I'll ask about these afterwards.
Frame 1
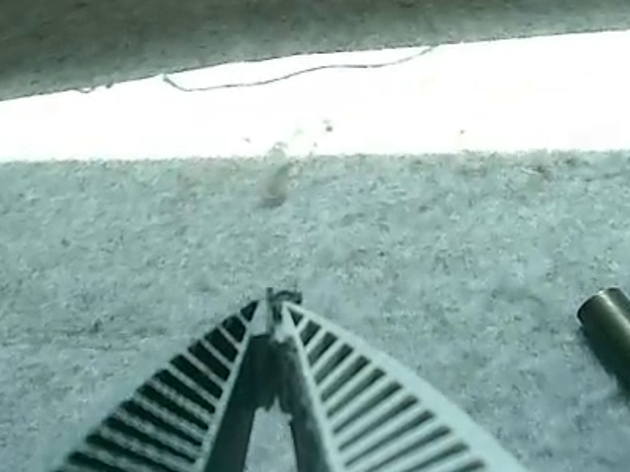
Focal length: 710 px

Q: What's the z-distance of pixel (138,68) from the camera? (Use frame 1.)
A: Approx. 40.6 centimeters.
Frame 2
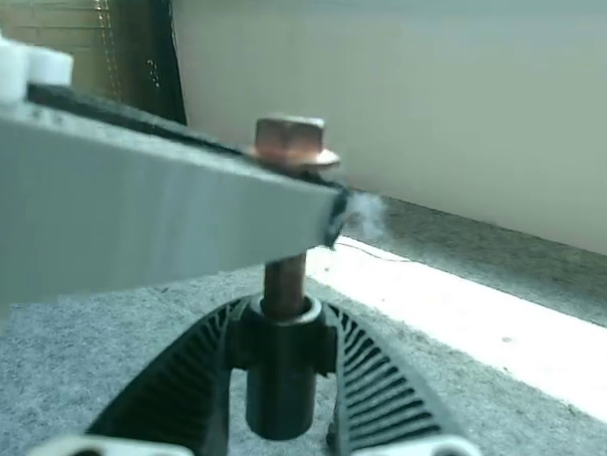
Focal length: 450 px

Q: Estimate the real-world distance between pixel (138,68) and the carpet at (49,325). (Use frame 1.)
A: Approx. 17.2 centimeters.
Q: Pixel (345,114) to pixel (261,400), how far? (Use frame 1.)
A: Approx. 24.6 centimeters.
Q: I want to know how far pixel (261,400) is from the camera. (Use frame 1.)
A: Approx. 12.6 centimeters.
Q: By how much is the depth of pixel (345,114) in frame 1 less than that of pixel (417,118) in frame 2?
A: 14.8 centimeters.
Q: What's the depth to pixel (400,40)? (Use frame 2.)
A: Approx. 48.5 centimeters.
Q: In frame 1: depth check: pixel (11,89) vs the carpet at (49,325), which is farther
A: Pixel (11,89).
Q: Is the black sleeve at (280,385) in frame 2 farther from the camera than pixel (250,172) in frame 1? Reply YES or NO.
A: NO.
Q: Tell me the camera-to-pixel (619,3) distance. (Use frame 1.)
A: Approx. 37.5 centimeters.
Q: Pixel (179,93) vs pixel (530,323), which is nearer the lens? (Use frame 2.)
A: Pixel (530,323).
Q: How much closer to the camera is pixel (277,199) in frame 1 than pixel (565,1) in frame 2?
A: 5.7 centimeters.
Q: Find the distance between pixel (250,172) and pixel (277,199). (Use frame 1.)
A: Approx. 2.4 centimeters.
